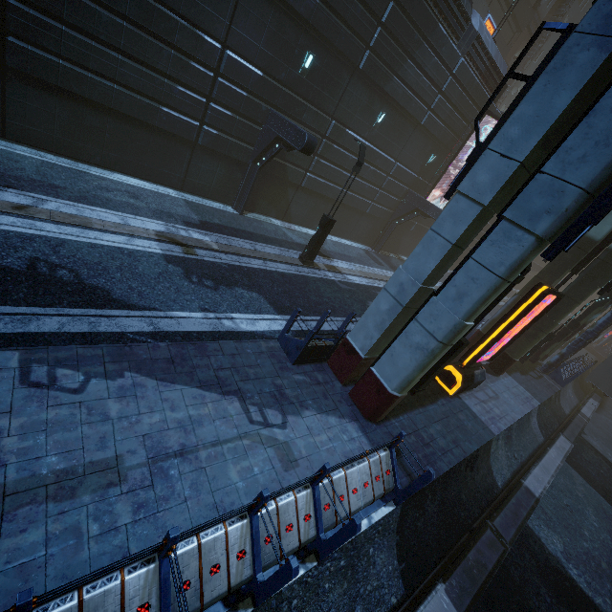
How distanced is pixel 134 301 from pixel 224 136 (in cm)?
969

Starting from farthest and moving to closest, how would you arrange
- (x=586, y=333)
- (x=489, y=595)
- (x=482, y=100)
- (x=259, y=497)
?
(x=482, y=100), (x=586, y=333), (x=489, y=595), (x=259, y=497)

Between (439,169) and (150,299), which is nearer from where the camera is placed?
(150,299)

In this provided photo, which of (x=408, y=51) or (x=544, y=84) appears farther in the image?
(x=408, y=51)

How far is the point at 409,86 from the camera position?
16547 millimetres

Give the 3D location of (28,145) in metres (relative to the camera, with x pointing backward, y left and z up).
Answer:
(-10.94, 9.93, 5.73)

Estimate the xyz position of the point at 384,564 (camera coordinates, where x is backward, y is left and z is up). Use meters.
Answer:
(-6.27, -1.62, -5.30)

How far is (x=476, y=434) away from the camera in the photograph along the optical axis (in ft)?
33.7

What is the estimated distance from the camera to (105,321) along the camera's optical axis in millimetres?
6645

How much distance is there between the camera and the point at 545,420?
16.1 meters

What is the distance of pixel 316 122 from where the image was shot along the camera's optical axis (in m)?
15.3

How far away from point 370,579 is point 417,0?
2101cm

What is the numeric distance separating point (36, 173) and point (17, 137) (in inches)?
89.1

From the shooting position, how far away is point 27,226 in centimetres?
777

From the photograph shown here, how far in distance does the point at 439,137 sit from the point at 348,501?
72.1ft

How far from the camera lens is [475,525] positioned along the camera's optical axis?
834 centimetres

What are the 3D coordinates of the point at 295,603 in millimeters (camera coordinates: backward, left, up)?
(-4793, 157, -4666)

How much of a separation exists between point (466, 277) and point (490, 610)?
296 inches

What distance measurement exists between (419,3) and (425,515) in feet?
66.1

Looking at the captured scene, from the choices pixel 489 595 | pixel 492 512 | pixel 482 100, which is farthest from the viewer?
pixel 482 100

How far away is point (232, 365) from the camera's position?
24.3ft

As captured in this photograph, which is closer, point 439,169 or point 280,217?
point 280,217

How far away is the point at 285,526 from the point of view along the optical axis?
15.2 ft
